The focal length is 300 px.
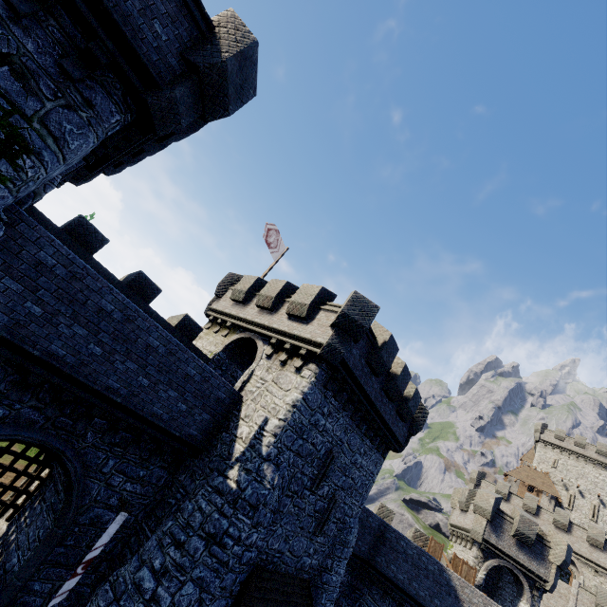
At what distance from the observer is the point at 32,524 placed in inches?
409

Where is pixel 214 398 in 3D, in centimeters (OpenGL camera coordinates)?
(-360, -387, -1233)

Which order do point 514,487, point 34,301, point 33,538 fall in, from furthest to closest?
point 514,487, point 33,538, point 34,301

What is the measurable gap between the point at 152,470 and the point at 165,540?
239 cm

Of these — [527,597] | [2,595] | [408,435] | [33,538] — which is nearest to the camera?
[2,595]

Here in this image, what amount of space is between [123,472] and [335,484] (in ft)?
30.0

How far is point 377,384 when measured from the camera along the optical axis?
588 inches

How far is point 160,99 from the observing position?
20.9 feet

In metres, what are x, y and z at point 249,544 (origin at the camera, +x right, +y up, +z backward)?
(-1.80, -8.10, -10.18)

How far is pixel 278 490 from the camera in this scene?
11156mm

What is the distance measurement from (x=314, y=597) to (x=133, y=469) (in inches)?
418

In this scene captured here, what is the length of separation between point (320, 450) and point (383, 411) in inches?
174

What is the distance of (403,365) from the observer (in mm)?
15656

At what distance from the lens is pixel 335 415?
44.8 ft

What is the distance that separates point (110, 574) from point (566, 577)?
64583mm

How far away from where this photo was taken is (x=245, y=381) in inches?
543

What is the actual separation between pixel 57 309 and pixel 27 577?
26.5ft

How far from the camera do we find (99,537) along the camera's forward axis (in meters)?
10.4

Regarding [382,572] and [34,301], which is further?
[382,572]

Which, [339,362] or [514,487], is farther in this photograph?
[514,487]

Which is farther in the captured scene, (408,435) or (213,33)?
(408,435)

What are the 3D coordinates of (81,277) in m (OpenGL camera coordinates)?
(-6.30, 0.74, -8.60)

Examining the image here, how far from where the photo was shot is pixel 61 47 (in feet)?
18.4
